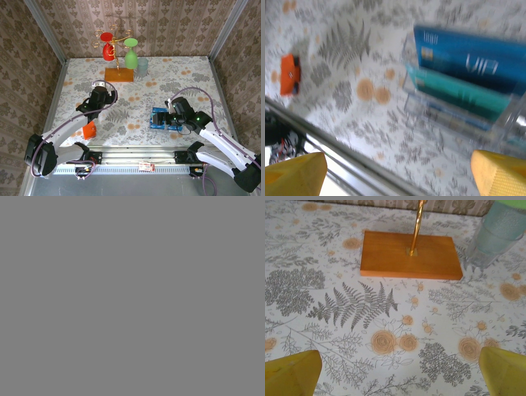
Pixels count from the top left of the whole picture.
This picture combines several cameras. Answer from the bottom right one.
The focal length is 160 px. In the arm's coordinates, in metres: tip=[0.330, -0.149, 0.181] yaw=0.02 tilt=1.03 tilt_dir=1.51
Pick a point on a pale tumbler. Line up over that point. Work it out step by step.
Pale tumbler: at (497, 235)
Spot straight below the gripper: (384, 382)
Offset right in the picture: about 0.196 m
Offset up in the picture: about 0.233 m
Picture right, in the arm's axes = (cos(yaw), sin(yaw)) = (cos(0.02), sin(0.02)) = (1.000, 0.020)
Picture up, in the arm's axes = (-sin(yaw), cos(yaw)) = (-0.020, 1.000)
Move = offset right * picture right + offset up * picture up = 0.196 * (1.000, 0.020) + 0.233 * (-0.020, 1.000) = (0.191, 0.237) m
Target = tip + move = (0.330, -0.149) + (0.191, 0.237) = (0.521, 0.088) m
Length of the move = sqrt(0.191^2 + 0.237^2) = 0.304 m
Lined up before moving (within 0.02 m)? 0.304 >= 0.02, so no
